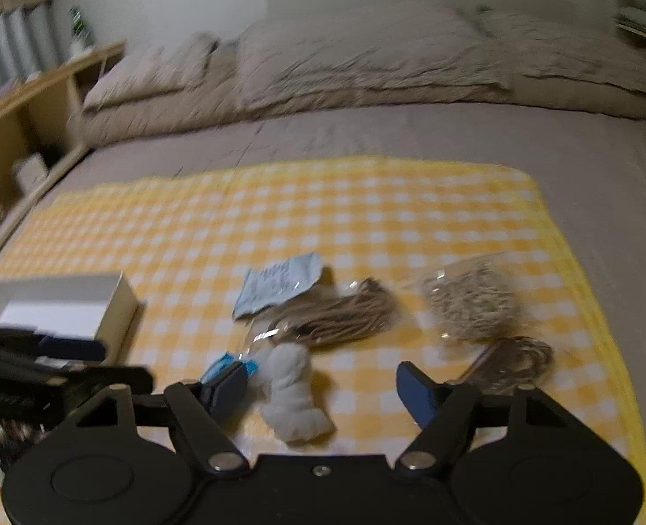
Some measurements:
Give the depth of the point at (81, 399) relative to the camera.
About 10.6 centimetres.

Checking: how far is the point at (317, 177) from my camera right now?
About 48.2 centimetres.

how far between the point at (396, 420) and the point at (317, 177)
About 36.4 centimetres.

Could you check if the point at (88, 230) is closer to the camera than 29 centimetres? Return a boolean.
False

